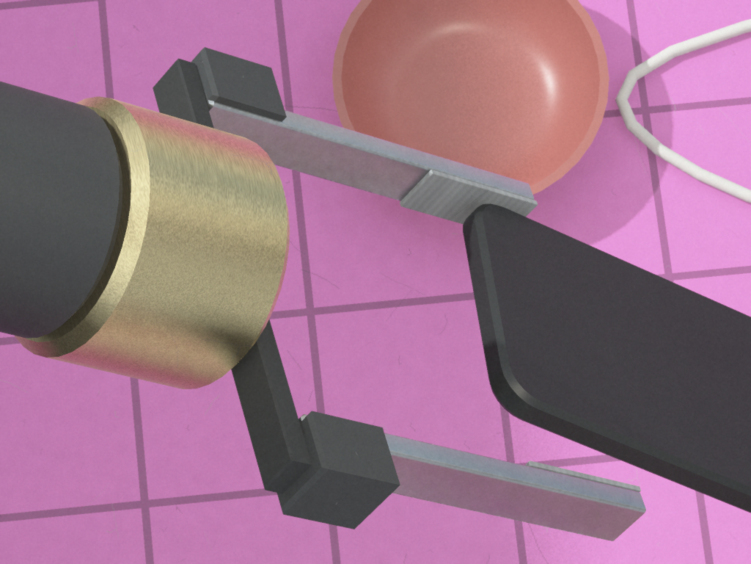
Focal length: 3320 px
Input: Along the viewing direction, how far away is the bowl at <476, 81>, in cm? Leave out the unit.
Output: 110
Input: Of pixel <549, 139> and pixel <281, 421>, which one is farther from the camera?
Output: pixel <549, 139>
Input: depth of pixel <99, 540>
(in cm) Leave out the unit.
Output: 106
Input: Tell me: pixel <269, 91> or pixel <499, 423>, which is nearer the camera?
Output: pixel <269, 91>
